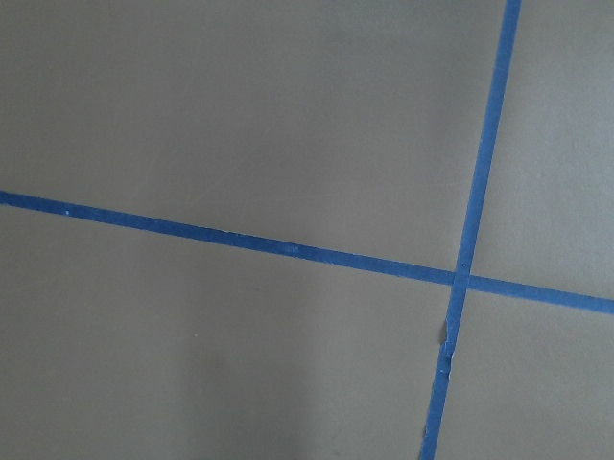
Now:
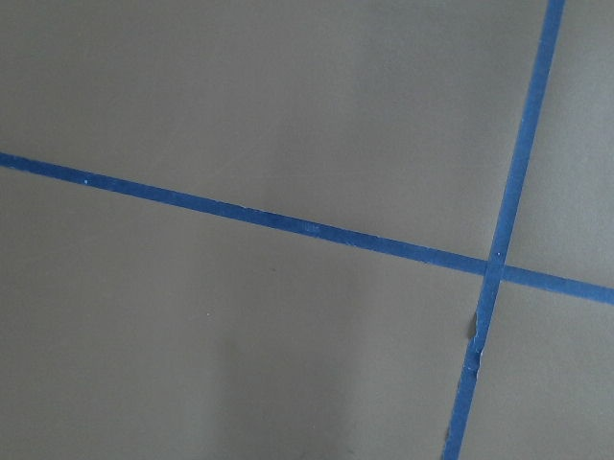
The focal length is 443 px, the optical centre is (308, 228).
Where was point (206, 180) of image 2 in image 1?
[188, 207]
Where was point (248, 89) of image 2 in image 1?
[224, 118]
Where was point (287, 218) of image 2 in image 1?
[267, 241]
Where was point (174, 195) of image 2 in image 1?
[156, 223]
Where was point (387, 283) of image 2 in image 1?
[363, 296]
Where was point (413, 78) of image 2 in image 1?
[380, 104]
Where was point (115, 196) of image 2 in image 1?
[98, 226]
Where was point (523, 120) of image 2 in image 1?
[482, 141]
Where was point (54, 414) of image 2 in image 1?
[50, 439]
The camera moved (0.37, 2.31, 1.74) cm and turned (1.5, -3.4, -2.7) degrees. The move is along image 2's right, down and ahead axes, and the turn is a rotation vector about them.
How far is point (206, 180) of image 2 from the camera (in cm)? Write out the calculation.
In image 1: (188, 207)
Lens distortion: small
With the camera's turn undone = (188, 207) rotated by (-1.5, 3.4, 2.7) degrees = (217, 214)
Shift in y = 214 - 180 = 34 px
Pixels from centre = 214 - 228 = -14 px
Depth = (focal length * move down - pixels from centre * move ahead) / shift = (443 * 2.31 - (-14) * 1.74) / 34 = (1023.33 - (-24.36)) / 34 = 1047.69 / 34 = 30.8 cm
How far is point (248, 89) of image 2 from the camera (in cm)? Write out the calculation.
In image 1: (224, 118)
Lens distortion: small
With the camera's turn undone = (224, 118) rotated by (-1.5, 3.4, 2.7) degrees = (256, 128)
Shift in y = 128 - 89 = 39 px
Pixels from centre = 128 - 228 = -100 px
Depth = (focal length * move down - pixels from centre * move ahead) / shift = (443 * 2.31 - (-100) * 1.74) / 39 = (1023.33 - (-174)) / 39 = 1197.33 / 39 = 30.7 cm
